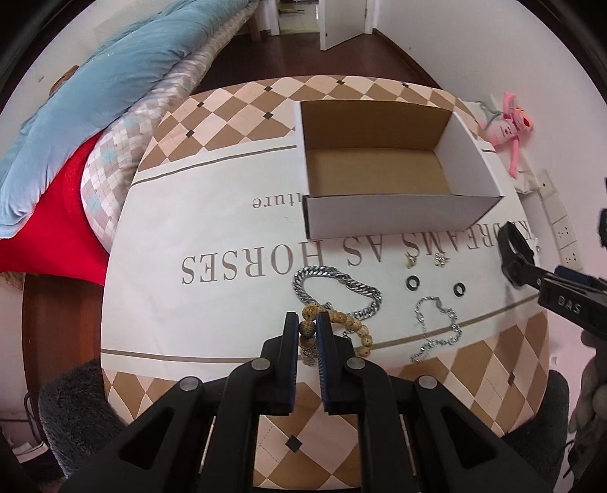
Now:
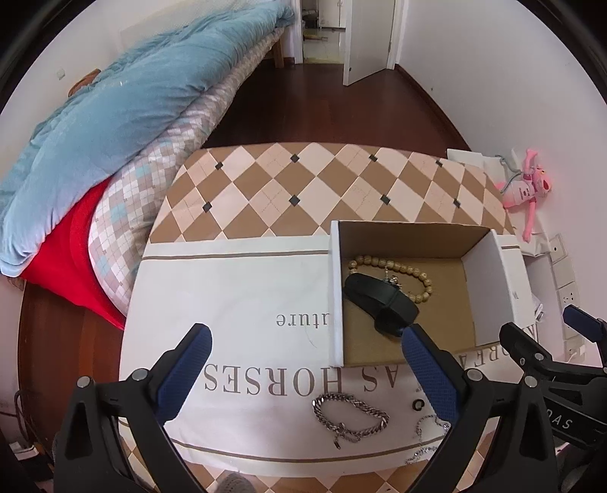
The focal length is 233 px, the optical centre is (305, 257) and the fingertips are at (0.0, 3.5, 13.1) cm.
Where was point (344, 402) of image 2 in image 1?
[327, 278]
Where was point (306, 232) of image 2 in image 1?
[279, 135]
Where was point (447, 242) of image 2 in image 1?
[413, 127]
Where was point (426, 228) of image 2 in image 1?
[387, 106]
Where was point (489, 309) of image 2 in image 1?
[471, 185]
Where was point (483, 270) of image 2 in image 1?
[456, 152]
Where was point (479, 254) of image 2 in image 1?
[449, 138]
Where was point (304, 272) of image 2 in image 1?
[278, 163]
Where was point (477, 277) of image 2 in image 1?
[452, 161]
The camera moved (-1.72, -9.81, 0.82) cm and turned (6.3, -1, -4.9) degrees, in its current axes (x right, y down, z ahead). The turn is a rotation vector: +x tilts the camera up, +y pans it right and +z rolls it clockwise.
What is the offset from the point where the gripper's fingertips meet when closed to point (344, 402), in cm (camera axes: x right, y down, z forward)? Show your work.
Match in image 1: (327, 278)
Lens distortion: too large to triangulate
Depth by eye ≈ 19.3 cm
Right of the camera ≈ 3.8 cm
Down from the camera ≈ 14.1 cm
From the fingertips = (right, down, depth) - fingertips = (3.8, 14.1, 19.3) - (0.0, 3.5, 13.1) = (3.8, 10.6, 6.2) cm
Between the fingers? no
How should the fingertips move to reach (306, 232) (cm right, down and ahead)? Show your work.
Match in image 1: (279, 135)
Lens distortion: too large to triangulate
Depth by eye ≈ 27.5 cm
Right of the camera = (x - centre x) · depth / focal length = (306 - 305) · 27.5 / 233 = 0.1 cm
Down from the camera = (y - centre y) · depth / focal length = (232 - 257) · 27.5 / 233 = -3.0 cm
From the fingertips = (right, down, depth) - fingertips = (0.1, -3.0, 27.5) - (0.0, 3.5, 13.1) = (0.1, -6.5, 14.4) cm
Between the fingers? no
